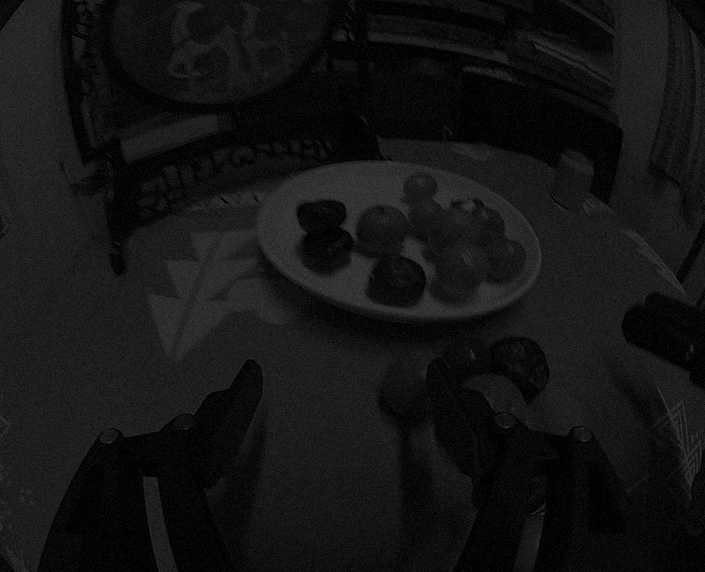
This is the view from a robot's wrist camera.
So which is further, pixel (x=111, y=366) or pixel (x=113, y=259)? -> Pixel (x=113, y=259)
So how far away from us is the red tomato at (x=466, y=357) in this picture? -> ~151 millimetres
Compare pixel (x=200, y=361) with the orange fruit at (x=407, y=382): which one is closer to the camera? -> The orange fruit at (x=407, y=382)
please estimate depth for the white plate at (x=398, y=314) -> ~158 millimetres
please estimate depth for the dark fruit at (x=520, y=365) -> ~147 millimetres
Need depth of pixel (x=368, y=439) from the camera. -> ~139 millimetres
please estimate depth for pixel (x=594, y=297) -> ~218 millimetres
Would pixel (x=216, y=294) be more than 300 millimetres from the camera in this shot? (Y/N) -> N
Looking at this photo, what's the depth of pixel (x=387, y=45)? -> ~827 millimetres
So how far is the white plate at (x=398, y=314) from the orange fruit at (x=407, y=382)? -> ~40 millimetres
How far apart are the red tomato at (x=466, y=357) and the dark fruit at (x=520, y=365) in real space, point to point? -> ~37 millimetres
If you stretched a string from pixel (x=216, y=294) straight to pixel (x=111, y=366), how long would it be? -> ~109 millimetres
